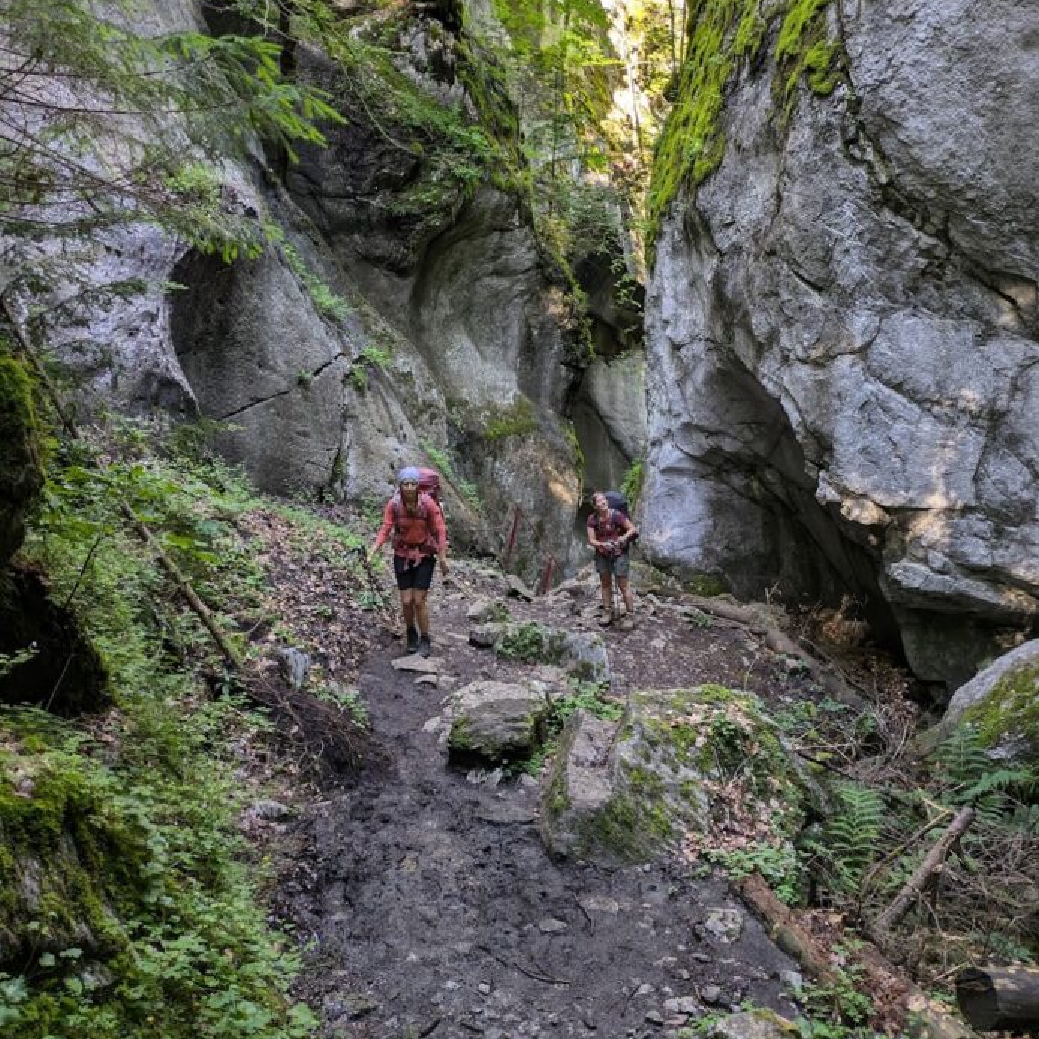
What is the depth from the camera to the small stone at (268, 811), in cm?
550.0
